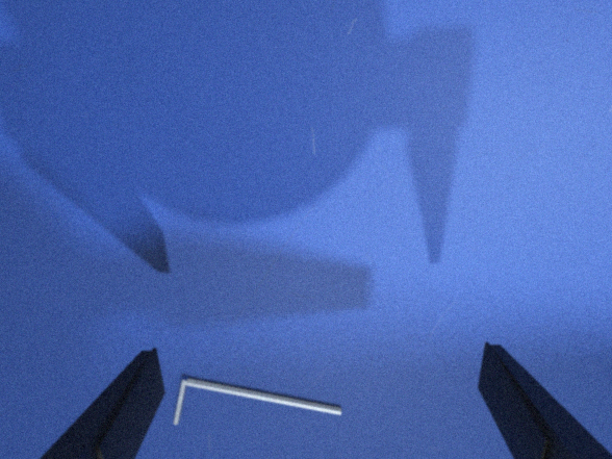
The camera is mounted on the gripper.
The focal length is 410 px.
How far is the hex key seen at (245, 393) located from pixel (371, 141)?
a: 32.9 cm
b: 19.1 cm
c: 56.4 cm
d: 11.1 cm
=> d: 11.1 cm
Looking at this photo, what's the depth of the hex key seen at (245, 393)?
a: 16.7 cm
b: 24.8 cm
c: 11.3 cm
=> a: 16.7 cm
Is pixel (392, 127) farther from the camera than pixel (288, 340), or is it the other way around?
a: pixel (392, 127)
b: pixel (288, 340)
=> b: pixel (288, 340)
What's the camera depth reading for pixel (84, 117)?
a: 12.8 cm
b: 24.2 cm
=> a: 12.8 cm
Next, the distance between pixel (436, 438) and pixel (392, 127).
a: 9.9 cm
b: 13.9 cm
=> b: 13.9 cm
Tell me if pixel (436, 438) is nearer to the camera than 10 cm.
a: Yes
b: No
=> b: No
